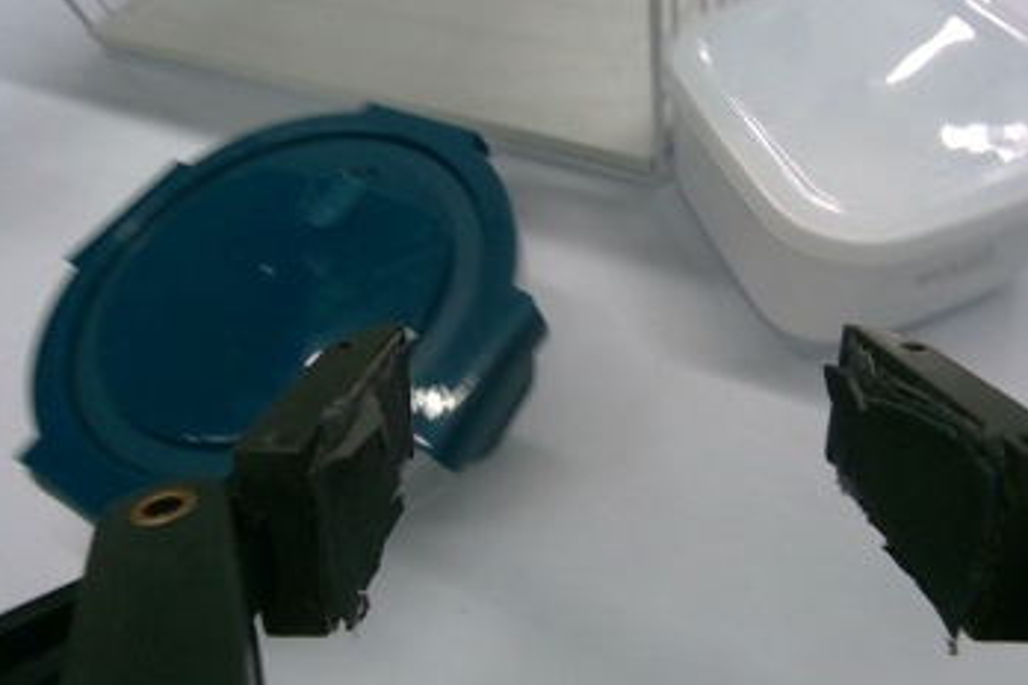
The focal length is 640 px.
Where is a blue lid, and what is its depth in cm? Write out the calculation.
Location: (335, 228)
Edge pixels: (44, 335), (513, 275)
Size in the image = sqrt((513 - 44)^2 + (335 - 275)^2) = 473 px
Physical size: about 14.3 cm
Distance from the camera = focal length * physical size / size in the image = 640 * 14.3 / 473 = 19.3 cm
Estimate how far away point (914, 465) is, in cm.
7.9
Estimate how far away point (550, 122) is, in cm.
29.3
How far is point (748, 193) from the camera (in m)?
0.19
